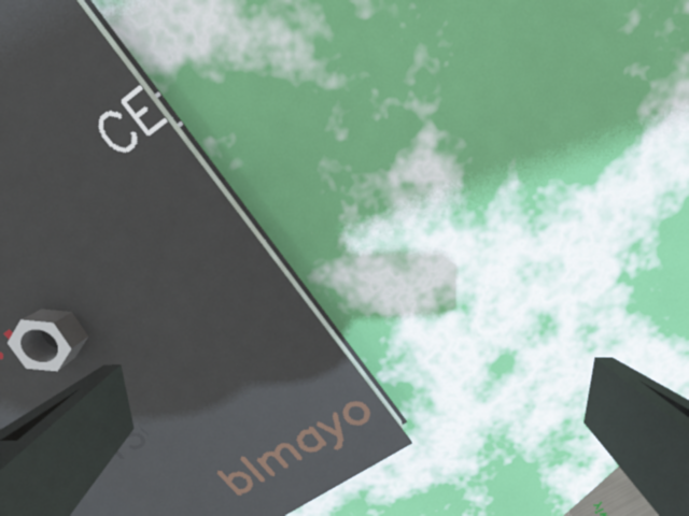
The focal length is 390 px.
Prompt: I want to know how far the point at (520, 427) is from the camera. Measure in cm.
Response: Roughly 15.0 centimetres.

Prompt: I want to know how far the nut at (39, 347) is from the camera. Measure in cm.
Response: Roughly 12.0 centimetres.

Prompt: I want to know how far the book at (164, 290) is from the camera. Measure in cm.
Response: Roughly 12.0 centimetres.

Prompt: I want to know how far the point at (451, 484) is from the camera. Measure in cm.
Response: Roughly 15.6 centimetres.

Prompt: I want to know how far the point at (407, 266) is from the camera. Measure in cm.
Response: Roughly 13.2 centimetres.

Prompt: I want to know how far the point at (362, 146) is from the camera. Measure in cm.
Response: Roughly 12.1 centimetres.

